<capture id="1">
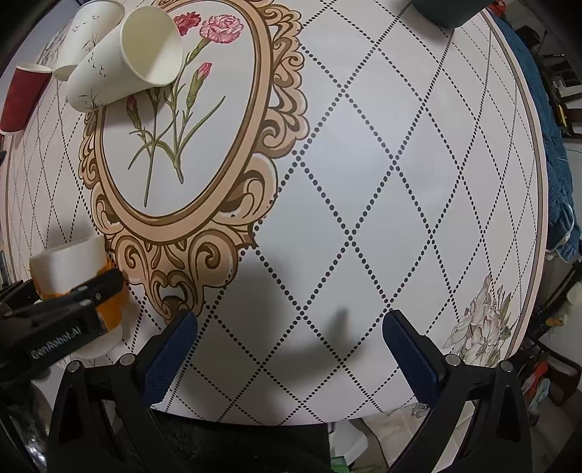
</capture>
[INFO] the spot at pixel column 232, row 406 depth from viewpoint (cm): 17.8
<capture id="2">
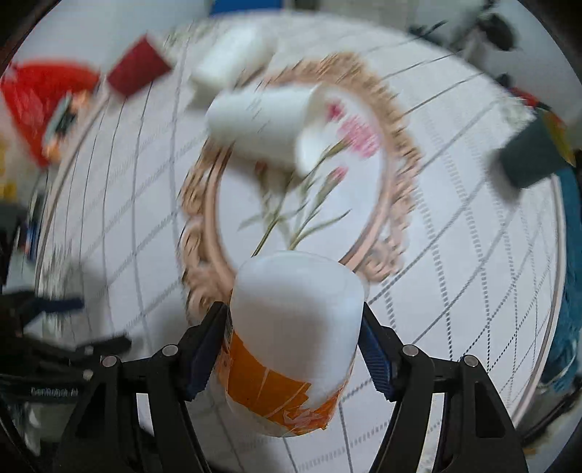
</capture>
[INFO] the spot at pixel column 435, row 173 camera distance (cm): 17.7
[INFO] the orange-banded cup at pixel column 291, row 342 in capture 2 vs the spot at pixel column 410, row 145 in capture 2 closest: orange-banded cup at pixel column 291, row 342 in capture 2
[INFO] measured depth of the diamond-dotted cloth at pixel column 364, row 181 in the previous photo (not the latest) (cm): 13.8
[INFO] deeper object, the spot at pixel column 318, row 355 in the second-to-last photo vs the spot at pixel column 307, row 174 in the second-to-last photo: spot at pixel column 318, row 355 in the second-to-last photo
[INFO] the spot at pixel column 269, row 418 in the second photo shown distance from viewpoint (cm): 8.4
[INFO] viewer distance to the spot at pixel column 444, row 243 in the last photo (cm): 16.6
